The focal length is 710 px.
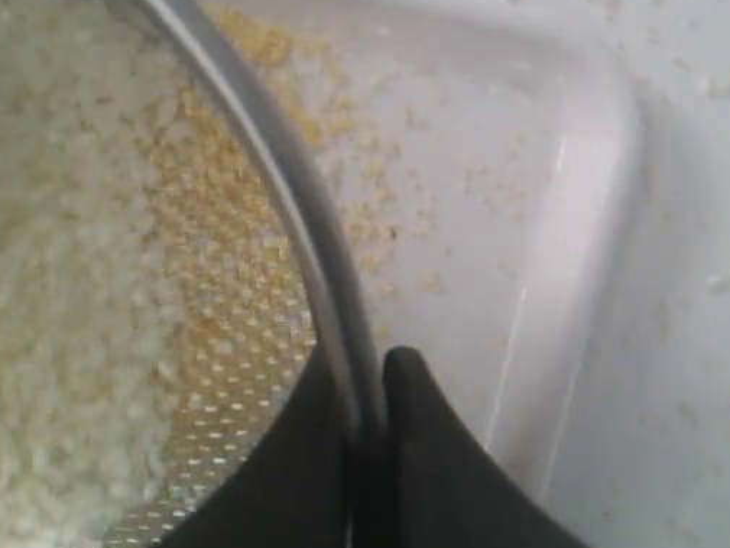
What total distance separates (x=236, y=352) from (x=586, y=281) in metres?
0.099

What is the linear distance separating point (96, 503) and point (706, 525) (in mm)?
153

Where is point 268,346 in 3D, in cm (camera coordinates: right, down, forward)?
(-1.7, 1.3, 12.5)

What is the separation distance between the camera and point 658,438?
7.50 inches

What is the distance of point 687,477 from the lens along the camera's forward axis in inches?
7.51

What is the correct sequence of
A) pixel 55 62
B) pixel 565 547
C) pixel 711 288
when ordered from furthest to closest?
pixel 711 288
pixel 55 62
pixel 565 547

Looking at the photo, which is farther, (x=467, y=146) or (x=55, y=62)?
(x=467, y=146)

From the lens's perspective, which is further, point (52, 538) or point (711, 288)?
point (711, 288)

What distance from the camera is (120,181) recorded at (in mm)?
118

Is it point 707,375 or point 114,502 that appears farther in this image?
point 707,375

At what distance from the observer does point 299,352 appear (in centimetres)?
12.6

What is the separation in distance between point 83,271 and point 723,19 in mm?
164

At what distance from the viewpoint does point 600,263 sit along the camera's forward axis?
181 millimetres

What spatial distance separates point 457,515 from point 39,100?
0.089m

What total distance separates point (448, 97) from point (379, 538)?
12.8cm

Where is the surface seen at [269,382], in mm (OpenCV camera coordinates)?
(-17, 19, 126)

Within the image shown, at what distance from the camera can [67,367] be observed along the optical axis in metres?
0.122

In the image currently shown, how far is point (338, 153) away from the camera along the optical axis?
190 millimetres

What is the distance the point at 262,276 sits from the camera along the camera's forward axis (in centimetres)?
12.3

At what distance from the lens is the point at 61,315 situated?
121 millimetres

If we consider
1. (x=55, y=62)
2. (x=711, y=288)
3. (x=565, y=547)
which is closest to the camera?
(x=565, y=547)

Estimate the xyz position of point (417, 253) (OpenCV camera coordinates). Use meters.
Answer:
(0.014, -0.005, 0.190)

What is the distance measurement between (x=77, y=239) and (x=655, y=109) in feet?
0.471
